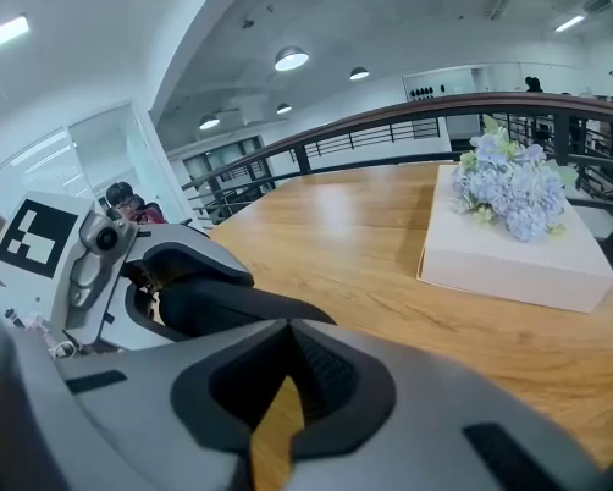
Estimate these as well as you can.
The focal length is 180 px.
> Please report the distance between the lens and the spot at pixel (x=264, y=261).
14.4 in.
> Please report the distance between the lens and the spot at pixel (x=399, y=142).
177.0 in.
> Please report the distance between the lens and the spot at pixel (x=376, y=174).
25.0 in.
> Please report the distance between the lens and the spot at pixel (x=414, y=76).
142.4 in.
> Please report the distance between the lens and the spot at pixel (x=285, y=108).
192.9 in.
> Please report the distance between the lens and the spot at pixel (x=281, y=213).
22.3 in.
> Give me the range from the camera to the spot at pixel (x=360, y=180).
24.3 in.
